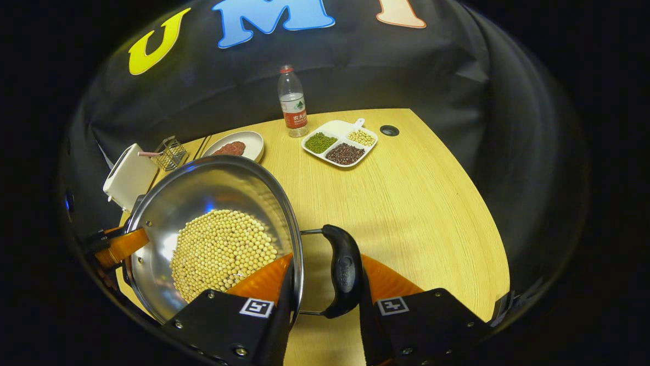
Which is the far one, the spot at pixel (250,60) or the spot at pixel (337,304)?
A. the spot at pixel (250,60) B. the spot at pixel (337,304)
A.
Which object lies further away from the lens, the spot at pixel (256,264) or the spot at pixel (349,53)?
A. the spot at pixel (256,264) B. the spot at pixel (349,53)
B.
For the spot at pixel (184,223) and the spot at pixel (357,75), whose distance to the camera is larger?
A. the spot at pixel (357,75) B. the spot at pixel (184,223)
A.
Say whether the spot at pixel (457,253) is located less than 6 in from the camera that shot this.
A. No B. Yes
A.
How far from the spot at pixel (184,223) is the spot at pixel (256,264)?
A. 5.8 in B. 3.2 in
A.
Please compute the straight-line distance between the spot at pixel (357,75) and the spot at pixel (457,253).
A. 11.9 in B. 85.6 in C. 44.4 in D. 23.0 in
D.
Please compute the straight-line distance between the spot at pixel (337,304) and the spot at pixel (250,60).
A. 6.0 in B. 12.2 in C. 3.0 in D. 24.7 in
D.
